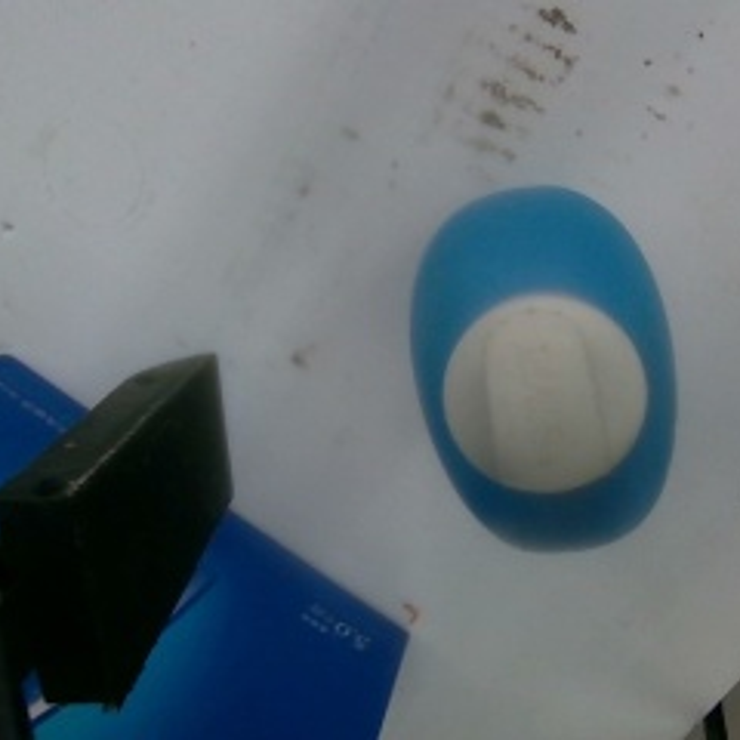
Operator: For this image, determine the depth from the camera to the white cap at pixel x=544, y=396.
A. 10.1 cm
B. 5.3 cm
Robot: A
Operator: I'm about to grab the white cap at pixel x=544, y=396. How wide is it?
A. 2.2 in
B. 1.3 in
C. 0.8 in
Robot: B
